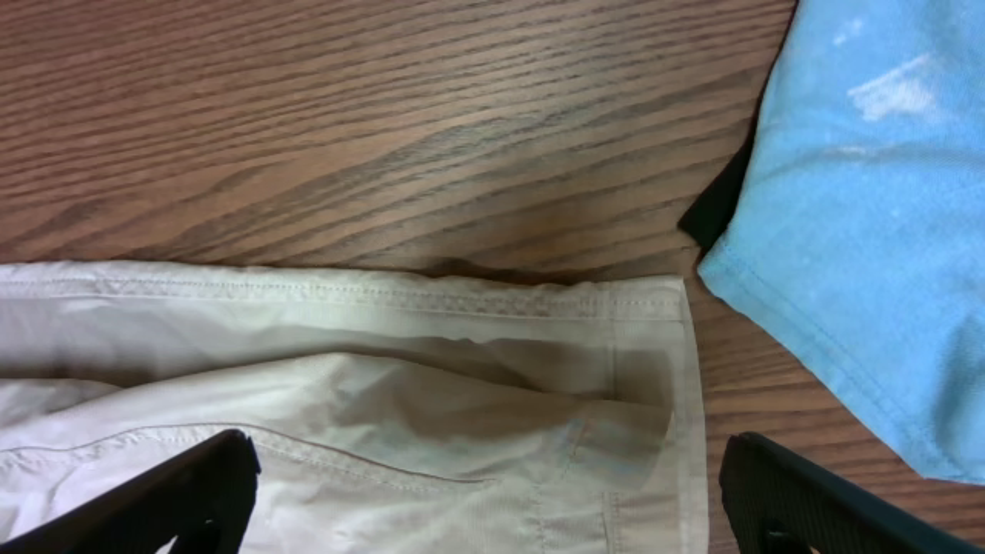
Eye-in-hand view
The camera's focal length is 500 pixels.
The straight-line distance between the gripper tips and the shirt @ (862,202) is 15.8 cm.
